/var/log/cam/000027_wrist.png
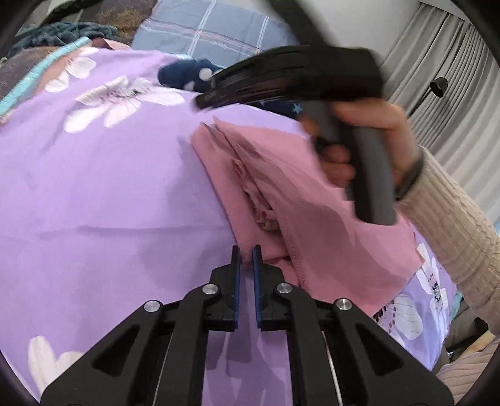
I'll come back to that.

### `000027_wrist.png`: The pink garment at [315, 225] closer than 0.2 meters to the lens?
yes

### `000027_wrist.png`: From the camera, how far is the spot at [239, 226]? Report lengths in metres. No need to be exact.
approximately 0.14 meters

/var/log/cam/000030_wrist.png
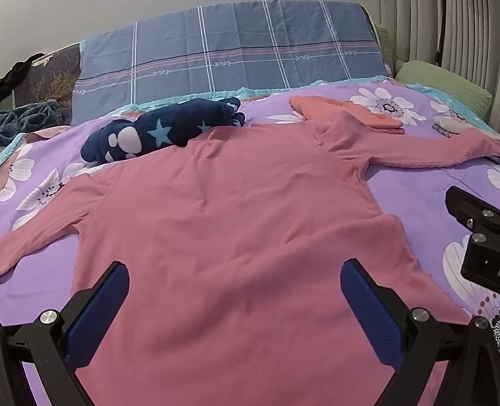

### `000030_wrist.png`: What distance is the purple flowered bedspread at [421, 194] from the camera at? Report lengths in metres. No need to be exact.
approximately 0.30 meters

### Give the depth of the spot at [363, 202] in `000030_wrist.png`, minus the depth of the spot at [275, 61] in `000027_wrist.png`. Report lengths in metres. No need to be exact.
0.23 meters

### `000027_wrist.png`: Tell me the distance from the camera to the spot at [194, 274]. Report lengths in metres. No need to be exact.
approximately 0.11 meters

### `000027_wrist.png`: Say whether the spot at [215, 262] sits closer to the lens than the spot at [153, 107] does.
yes

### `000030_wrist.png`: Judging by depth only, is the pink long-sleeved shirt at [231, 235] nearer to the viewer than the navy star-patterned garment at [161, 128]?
yes

